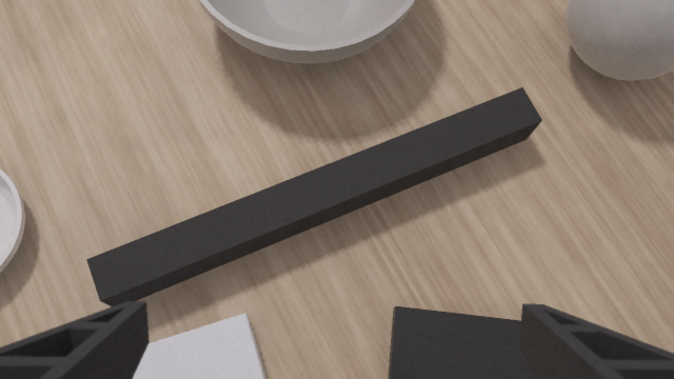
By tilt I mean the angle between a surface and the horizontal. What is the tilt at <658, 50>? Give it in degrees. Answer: 65
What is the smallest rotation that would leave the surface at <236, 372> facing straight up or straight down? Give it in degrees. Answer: 0
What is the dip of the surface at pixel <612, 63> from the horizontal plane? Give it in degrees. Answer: 87
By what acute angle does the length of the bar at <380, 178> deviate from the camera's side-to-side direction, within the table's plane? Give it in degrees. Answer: 24
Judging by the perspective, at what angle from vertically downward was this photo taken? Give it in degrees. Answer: 19
